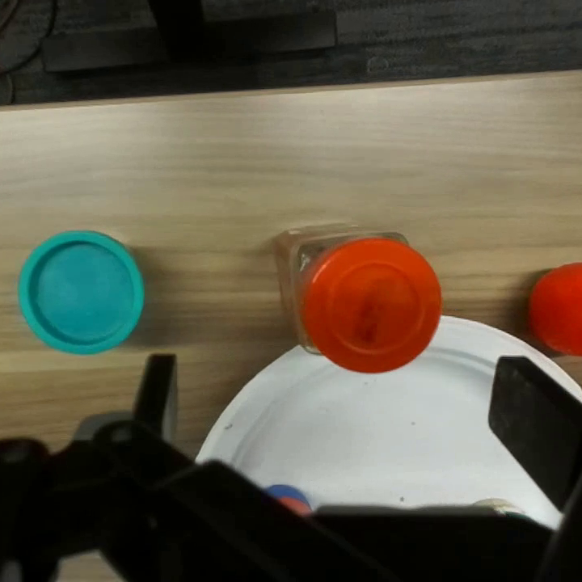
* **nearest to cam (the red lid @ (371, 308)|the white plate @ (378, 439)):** red lid
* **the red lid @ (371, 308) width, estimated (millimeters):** 43
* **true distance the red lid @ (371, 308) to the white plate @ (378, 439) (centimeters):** 14
